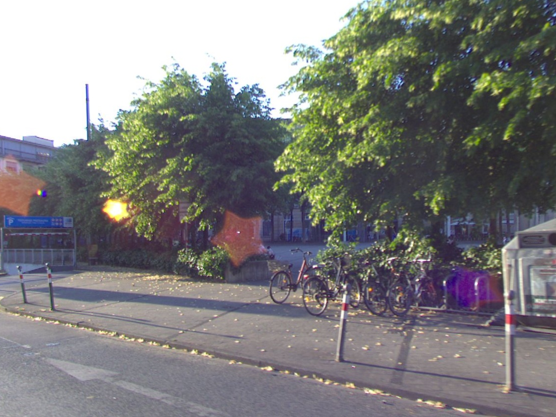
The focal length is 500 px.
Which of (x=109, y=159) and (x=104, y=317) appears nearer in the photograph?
(x=104, y=317)

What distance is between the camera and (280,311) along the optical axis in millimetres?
9779

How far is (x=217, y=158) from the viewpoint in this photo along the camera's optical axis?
672 inches

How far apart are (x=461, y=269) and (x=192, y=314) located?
5.33 metres

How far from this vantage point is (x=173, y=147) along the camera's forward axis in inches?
720

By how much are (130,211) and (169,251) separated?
2.47 metres

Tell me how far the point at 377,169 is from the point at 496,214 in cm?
245

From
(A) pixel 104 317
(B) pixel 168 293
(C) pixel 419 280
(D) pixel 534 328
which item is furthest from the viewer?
(B) pixel 168 293

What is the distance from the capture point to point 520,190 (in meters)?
8.79

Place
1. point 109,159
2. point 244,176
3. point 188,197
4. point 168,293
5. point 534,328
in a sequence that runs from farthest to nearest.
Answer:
1. point 109,159
2. point 188,197
3. point 244,176
4. point 168,293
5. point 534,328

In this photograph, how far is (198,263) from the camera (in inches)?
643

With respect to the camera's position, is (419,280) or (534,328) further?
(419,280)

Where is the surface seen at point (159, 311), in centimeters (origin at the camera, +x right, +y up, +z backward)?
(-251, -212, -1044)

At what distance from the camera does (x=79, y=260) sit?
35.4 meters

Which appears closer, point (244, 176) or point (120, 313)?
point (120, 313)

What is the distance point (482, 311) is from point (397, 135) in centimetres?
354

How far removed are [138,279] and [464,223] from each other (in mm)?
12020

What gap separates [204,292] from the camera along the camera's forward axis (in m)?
13.5

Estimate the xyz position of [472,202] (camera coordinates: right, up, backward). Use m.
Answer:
(3.56, 0.11, -9.02)

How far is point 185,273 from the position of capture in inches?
754

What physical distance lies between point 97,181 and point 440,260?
21.9 meters

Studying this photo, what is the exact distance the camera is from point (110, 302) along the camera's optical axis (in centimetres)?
1245

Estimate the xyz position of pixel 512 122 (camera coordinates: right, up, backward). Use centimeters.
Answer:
(375, 134, -798)
